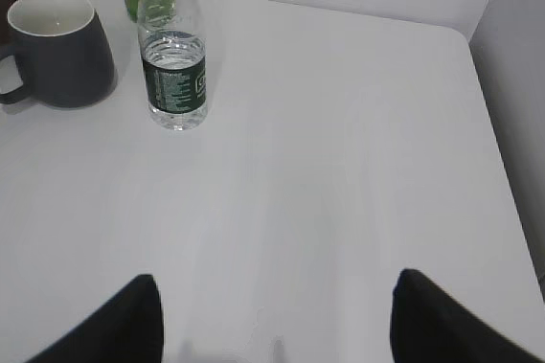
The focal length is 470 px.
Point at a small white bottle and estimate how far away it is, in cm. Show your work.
Pixel: (171, 31)
Endpoints: (143, 65), (204, 63)
Size in pixels = sqrt((204 - 143)^2 + (65 - 63)^2) = 61 px
Actual size ≈ 5.5 cm
Distance from the camera = focal length * actual size / size in pixels = 470 * 5.5 / 61 = 42.4 cm
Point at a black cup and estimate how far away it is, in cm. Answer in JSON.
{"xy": [60, 50], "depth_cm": 41.7}
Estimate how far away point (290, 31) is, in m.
0.629
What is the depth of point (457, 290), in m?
0.396
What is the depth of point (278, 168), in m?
0.466
